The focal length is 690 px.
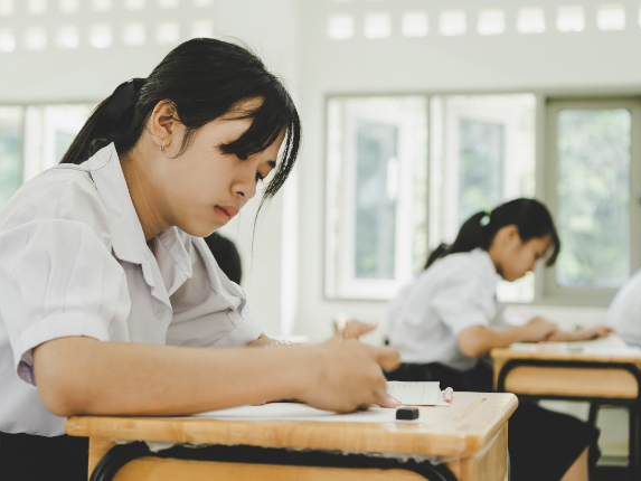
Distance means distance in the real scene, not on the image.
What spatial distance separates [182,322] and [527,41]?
12.7 ft

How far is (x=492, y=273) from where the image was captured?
8.37 feet

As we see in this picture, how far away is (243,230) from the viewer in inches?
168

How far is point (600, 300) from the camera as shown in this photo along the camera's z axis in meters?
4.47

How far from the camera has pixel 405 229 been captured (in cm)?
469

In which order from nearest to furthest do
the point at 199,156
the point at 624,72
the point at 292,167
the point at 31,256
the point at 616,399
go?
the point at 31,256 < the point at 199,156 < the point at 292,167 < the point at 616,399 < the point at 624,72

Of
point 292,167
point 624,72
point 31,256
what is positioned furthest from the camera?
point 624,72

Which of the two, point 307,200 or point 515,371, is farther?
point 307,200

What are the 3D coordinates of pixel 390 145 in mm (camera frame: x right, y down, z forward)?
(483, -649, 4741)

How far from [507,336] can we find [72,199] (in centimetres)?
189

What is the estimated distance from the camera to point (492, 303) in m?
2.55

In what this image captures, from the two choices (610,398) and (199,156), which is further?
(610,398)

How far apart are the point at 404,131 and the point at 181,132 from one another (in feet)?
12.6

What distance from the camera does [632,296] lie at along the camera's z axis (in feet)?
11.5

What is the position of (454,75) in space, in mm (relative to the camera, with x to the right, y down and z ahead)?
(875, -1077, 4521)

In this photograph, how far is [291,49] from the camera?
4.43 m

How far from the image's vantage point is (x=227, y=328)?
4.21 ft

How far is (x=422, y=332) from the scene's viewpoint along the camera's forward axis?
255cm

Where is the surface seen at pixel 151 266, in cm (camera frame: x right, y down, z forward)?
(-26, 4, 105)

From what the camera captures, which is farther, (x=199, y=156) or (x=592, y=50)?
(x=592, y=50)

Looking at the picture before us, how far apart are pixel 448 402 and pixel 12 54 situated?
189 inches

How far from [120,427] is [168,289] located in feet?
1.46

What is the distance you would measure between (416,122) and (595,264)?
1.49 metres
